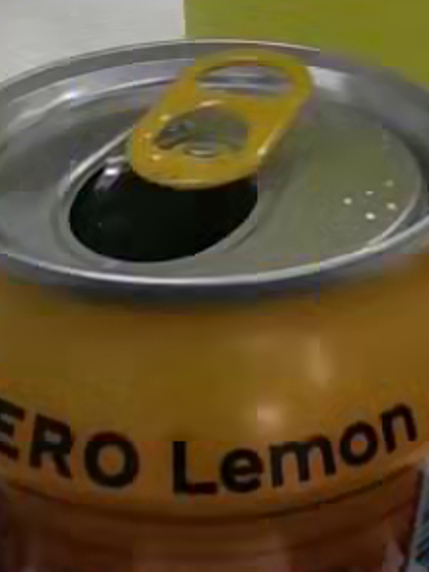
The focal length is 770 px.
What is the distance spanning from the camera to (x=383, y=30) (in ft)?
0.575

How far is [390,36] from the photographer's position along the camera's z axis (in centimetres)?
17.6

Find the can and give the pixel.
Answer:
[207,350]

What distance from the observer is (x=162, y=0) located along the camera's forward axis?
1.263 ft

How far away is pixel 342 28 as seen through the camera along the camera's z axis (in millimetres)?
179
